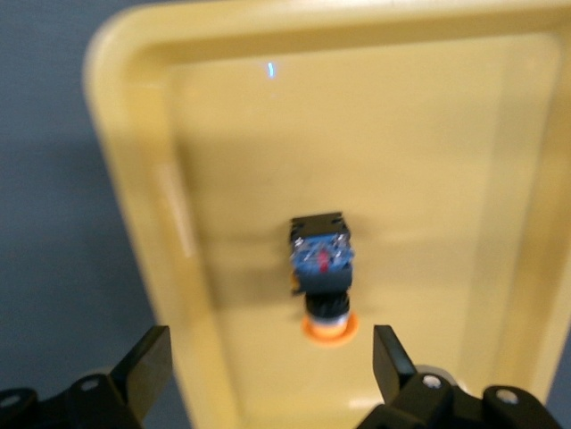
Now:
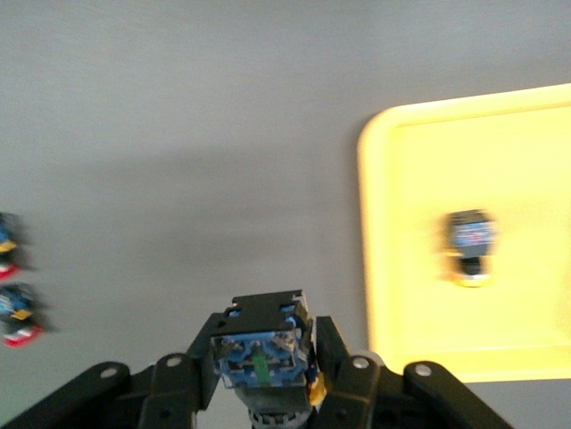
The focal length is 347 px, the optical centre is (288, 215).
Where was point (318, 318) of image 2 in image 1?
on the gripper
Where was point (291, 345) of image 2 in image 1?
moved
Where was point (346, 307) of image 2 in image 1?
hidden
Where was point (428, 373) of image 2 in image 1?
on the gripper
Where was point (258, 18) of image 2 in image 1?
out of view
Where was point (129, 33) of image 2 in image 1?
out of view
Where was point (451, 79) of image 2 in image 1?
out of view
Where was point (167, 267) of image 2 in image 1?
out of view
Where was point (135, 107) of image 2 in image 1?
out of view
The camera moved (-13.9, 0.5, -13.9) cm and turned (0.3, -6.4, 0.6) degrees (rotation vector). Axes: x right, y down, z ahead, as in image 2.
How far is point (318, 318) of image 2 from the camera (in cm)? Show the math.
Match in image 1: it moves with the camera, so can't triangulate
Estimated depth ≈ 15.2 cm
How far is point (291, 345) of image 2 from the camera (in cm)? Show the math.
Match in image 1: it moved, so can't triangulate
Estimated depth ≈ 11.8 cm
